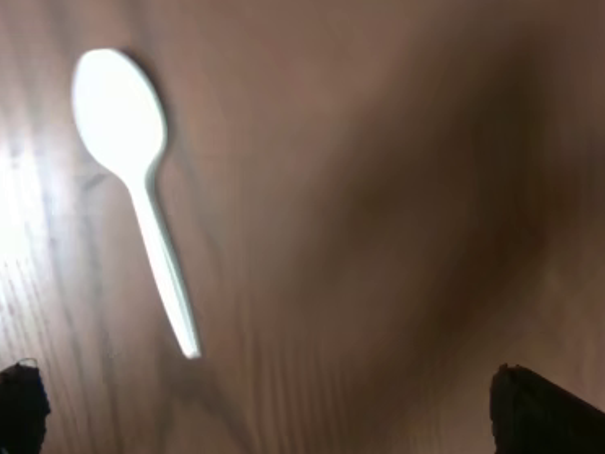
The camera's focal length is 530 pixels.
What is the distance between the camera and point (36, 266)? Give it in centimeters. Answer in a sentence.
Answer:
Looking through the camera, point (36, 266) is about 27.4 cm away.
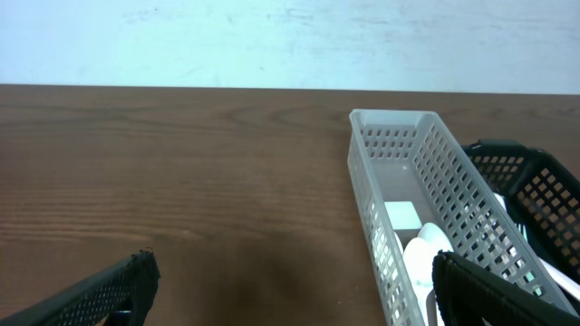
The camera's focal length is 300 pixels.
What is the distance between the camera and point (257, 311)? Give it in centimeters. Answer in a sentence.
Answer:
Looking through the camera, point (257, 311) is about 29.4 cm away.
